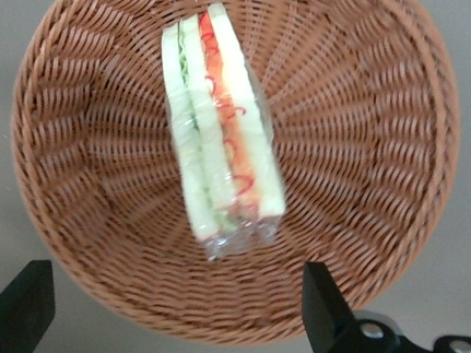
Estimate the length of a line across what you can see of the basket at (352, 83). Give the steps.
True size ≈ 29.1 cm
Edges: (30, 215), (439, 38)
Size in pixels = √((439 − 30)² + (215 − 38)²) = 446 px
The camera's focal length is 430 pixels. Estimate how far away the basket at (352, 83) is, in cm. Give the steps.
Depth = focal length × true size ÷ size in pixels = 430 × 29.1 ÷ 446 = 28.1 cm
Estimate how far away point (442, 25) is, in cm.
31.1
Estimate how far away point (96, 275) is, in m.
0.306
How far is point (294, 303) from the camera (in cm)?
31.5
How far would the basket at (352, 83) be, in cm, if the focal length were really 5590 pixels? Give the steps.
Depth = focal length × true size ÷ size in pixels = 5590 × 29.1 ÷ 446 = 364.7 cm
